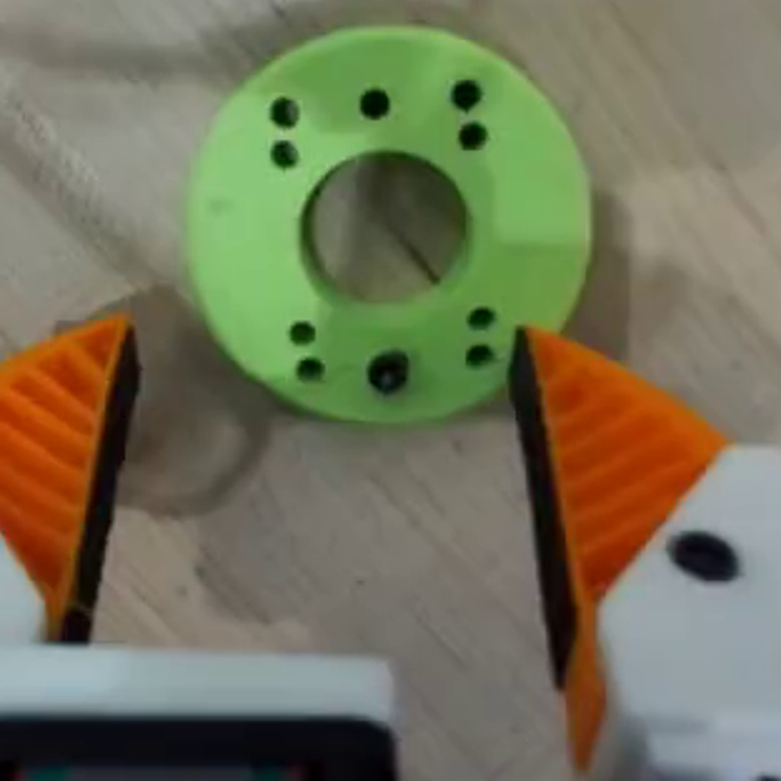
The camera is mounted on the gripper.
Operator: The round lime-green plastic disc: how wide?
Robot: 9.1 centimeters
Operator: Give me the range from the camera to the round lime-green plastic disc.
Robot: 21.5 centimeters
